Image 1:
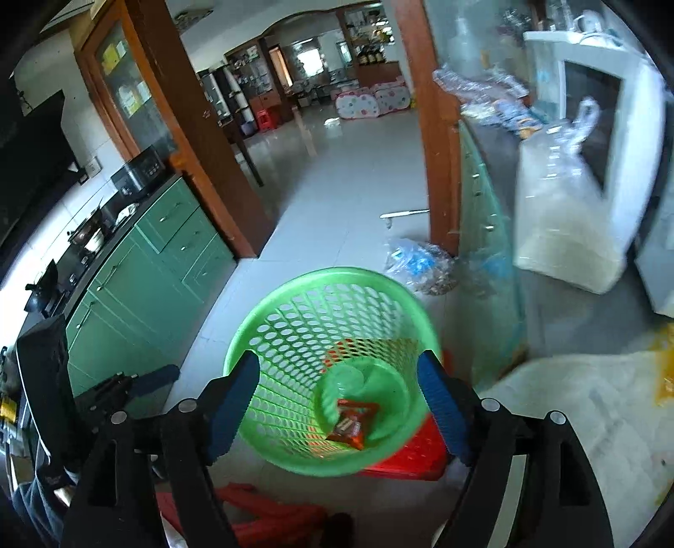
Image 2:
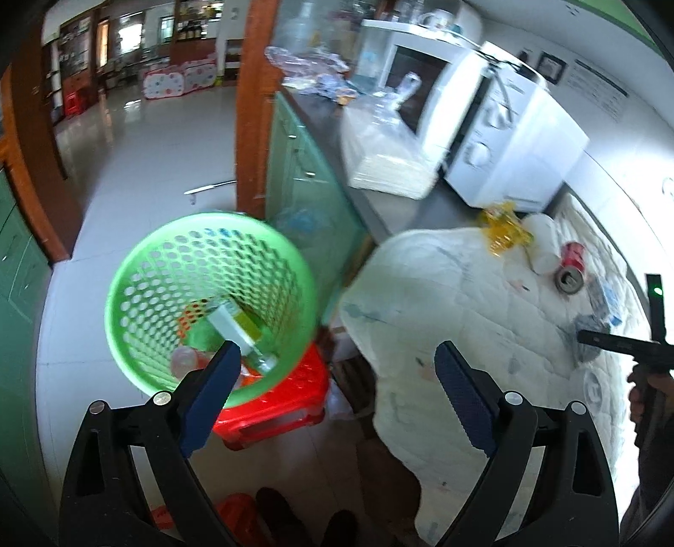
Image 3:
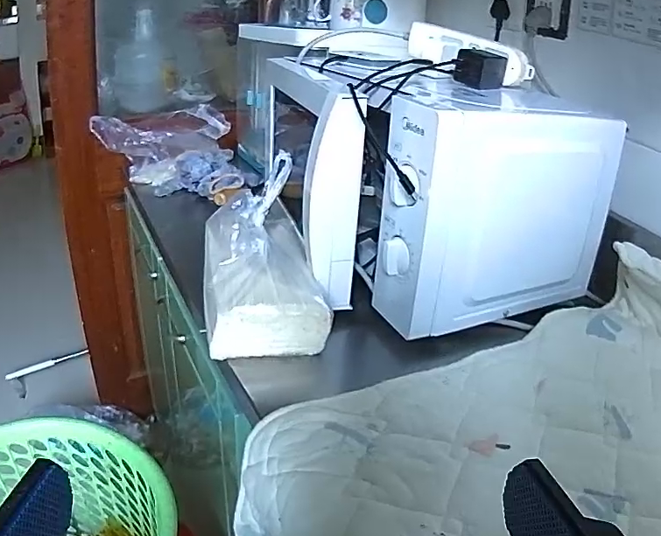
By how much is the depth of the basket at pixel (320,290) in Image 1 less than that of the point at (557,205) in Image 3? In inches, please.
7.1 inches
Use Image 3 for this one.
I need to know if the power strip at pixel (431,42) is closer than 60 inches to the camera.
Yes
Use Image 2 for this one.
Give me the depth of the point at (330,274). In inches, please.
~20.5 inches
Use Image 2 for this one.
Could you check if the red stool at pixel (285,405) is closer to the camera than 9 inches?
No
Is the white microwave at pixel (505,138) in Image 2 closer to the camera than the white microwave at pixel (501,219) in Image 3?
Yes
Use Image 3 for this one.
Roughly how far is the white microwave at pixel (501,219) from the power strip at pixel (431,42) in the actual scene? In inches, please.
~10.9 inches
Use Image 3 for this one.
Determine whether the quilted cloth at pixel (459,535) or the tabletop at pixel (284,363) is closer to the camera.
The quilted cloth
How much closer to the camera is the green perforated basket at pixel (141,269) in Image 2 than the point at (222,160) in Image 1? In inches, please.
37.2 inches
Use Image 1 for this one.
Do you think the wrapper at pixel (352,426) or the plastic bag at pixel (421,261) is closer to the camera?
The wrapper
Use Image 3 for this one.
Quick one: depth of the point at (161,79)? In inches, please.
~45.5 inches
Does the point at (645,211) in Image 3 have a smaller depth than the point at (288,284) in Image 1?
No
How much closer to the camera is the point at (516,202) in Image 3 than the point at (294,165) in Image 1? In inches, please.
78.1 inches
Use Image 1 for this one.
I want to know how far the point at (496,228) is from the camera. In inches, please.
~13.6 inches
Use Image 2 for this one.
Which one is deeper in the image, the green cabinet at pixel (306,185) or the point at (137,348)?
The green cabinet at pixel (306,185)
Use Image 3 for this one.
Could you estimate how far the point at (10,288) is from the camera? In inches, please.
~80.5 inches
